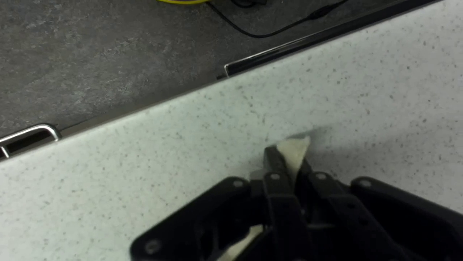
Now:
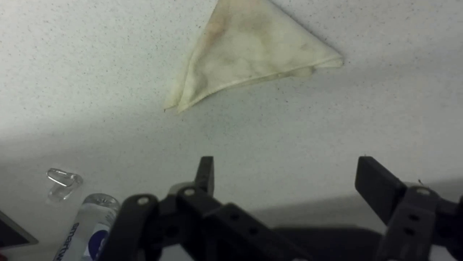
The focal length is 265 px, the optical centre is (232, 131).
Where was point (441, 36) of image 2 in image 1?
out of view
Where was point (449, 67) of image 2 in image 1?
out of view
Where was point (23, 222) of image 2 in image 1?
out of view
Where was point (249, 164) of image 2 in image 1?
out of view
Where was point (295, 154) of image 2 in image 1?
out of view
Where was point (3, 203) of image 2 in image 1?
out of view
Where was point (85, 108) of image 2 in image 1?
out of view
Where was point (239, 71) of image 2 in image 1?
out of view
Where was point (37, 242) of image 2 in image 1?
out of view
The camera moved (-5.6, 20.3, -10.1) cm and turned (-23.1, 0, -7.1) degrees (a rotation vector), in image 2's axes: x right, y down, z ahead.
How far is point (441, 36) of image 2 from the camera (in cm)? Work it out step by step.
Same point in image 1: out of view, so can't triangulate
Depth ≈ 36.7 cm
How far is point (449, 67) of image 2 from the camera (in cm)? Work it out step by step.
Same point in image 1: out of view, so can't triangulate
Depth ≈ 39.7 cm
